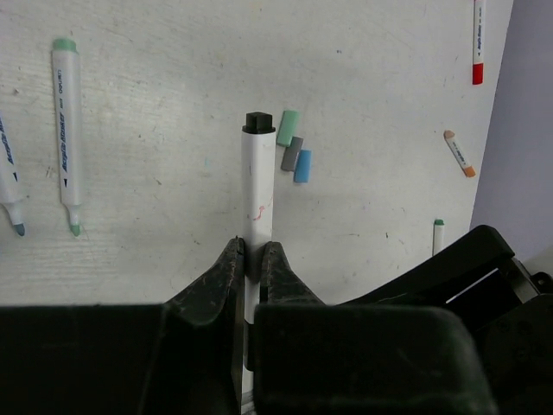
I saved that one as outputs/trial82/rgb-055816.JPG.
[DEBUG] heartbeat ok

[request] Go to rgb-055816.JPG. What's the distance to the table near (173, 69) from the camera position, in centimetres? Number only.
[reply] 23.2
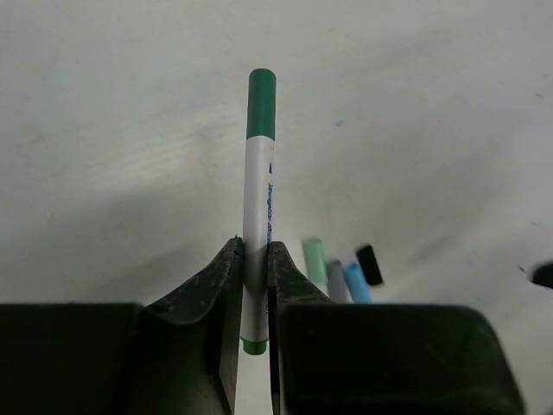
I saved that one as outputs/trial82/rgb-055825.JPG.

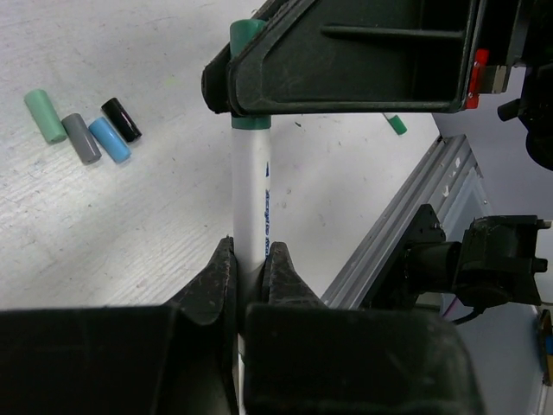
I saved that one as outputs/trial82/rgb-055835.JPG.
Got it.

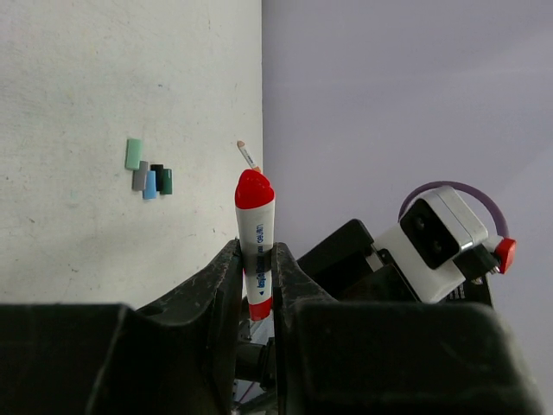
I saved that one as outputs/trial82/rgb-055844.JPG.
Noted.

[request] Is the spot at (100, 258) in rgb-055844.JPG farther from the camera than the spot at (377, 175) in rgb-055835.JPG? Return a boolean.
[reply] false
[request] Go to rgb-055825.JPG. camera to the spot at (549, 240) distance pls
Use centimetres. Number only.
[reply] 33.5
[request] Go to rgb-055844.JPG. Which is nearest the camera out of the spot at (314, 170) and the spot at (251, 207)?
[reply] spot at (251, 207)
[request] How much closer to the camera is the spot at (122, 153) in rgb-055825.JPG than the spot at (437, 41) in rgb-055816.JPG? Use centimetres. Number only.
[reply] 23.9
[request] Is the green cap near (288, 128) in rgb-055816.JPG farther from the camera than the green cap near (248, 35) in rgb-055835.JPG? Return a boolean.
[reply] true
